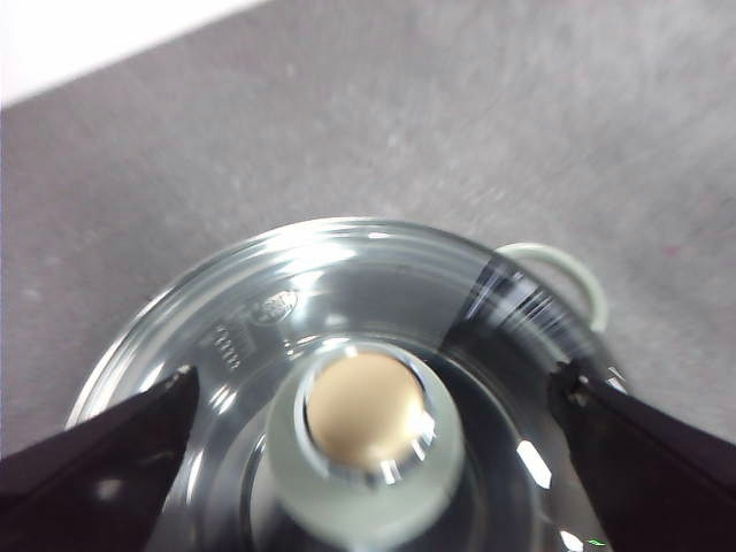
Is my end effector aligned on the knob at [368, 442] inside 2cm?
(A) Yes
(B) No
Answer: (B) No
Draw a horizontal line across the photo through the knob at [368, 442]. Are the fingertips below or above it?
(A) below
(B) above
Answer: (B) above
